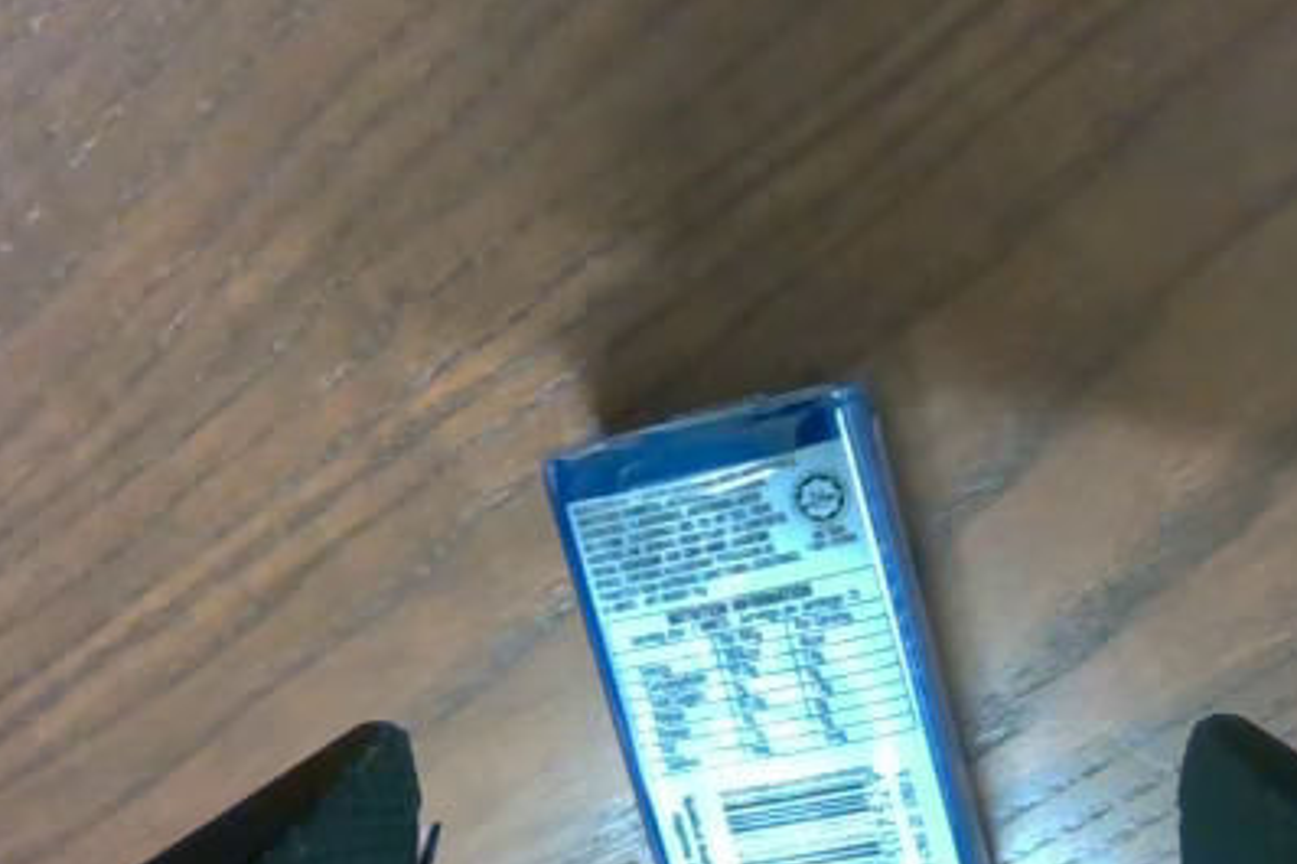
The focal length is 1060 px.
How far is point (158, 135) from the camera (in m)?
0.15
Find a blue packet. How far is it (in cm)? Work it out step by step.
Position in the image: (725, 506)
Opposite edges: (629, 763), (938, 683)
Size in pixels = √((938 − 629)² + (763 − 683)²) = 319 px
True size ≈ 3.8 cm
Distance from the camera = focal length × true size / size in pixels = 1060 × 3.8 / 319 = 12.6 cm
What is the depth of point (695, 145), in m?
0.14
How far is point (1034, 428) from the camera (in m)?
0.14
